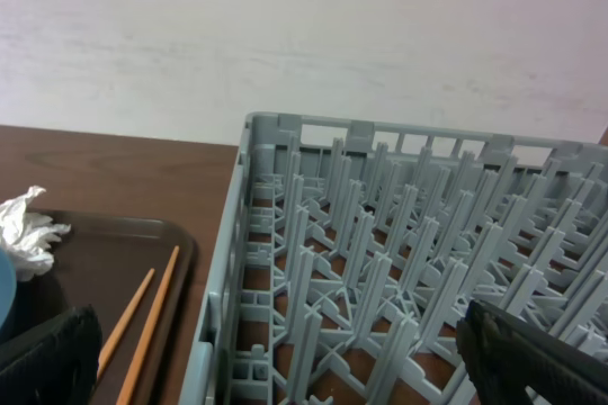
Relative to the jaws, the side-to-side position of the white tissue is 228 mm left.
Counting only the direction the gripper points, the white tissue is ahead of the jaw tips by 215 mm.
